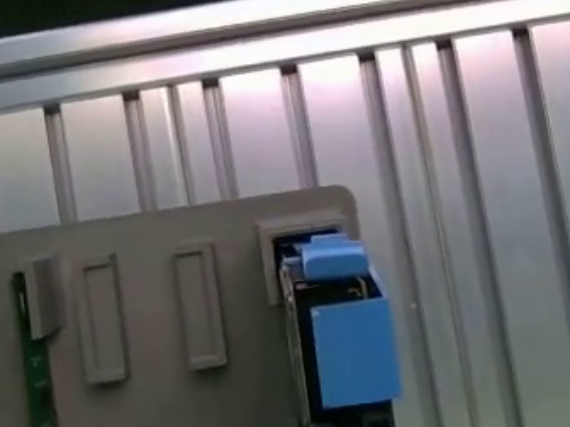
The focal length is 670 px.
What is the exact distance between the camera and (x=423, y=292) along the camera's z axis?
33.3cm

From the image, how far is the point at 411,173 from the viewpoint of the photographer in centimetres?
33.2

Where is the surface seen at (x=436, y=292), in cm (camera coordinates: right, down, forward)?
(7.5, 3.9, 33.3)

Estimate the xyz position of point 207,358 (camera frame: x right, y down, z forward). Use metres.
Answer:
(-0.035, 0.066, 0.314)

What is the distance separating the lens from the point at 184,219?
0.323 m

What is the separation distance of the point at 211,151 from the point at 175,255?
0.179 feet

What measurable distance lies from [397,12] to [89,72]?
0.158 meters

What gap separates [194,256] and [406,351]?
11.3 cm

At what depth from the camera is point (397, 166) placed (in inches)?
13.08

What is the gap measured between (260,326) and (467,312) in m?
0.102

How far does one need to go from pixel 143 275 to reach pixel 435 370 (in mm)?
149

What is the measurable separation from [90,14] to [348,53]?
900 millimetres

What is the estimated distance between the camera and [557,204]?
0.335m

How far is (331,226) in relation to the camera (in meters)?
0.312

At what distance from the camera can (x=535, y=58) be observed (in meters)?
0.332

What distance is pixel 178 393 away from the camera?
32.4 cm

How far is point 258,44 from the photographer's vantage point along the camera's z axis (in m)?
0.329

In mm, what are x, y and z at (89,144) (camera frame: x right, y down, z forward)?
(-96, -34, 330)
